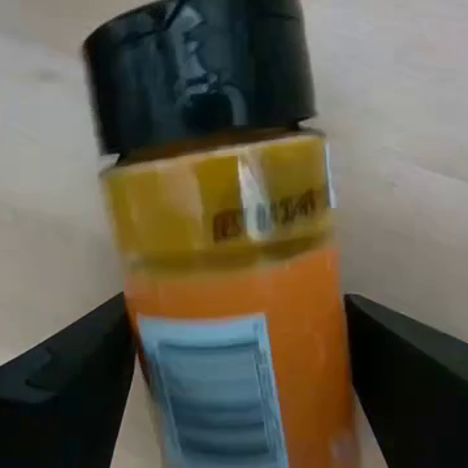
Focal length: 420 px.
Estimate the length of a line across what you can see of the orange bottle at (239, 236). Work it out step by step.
Actual span: about 4.0 cm
Edge pixels: (120, 252), (331, 224)
Apparent span = sqrt((331 - 120)^2 + (252 - 224)^2) = 213 px
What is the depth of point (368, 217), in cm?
11.0
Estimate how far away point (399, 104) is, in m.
0.10
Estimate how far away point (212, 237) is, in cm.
7.0
